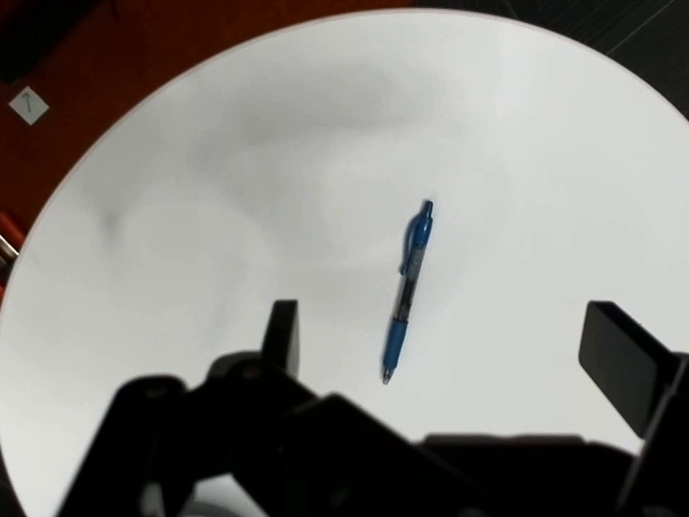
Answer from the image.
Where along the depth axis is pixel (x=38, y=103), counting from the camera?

Somewhere near 100.8 centimeters.

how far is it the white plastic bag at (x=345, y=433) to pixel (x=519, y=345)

I can't answer that: there isn't a white plastic bag in the photo.

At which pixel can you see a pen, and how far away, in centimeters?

(x=406, y=294), 37.8 centimeters

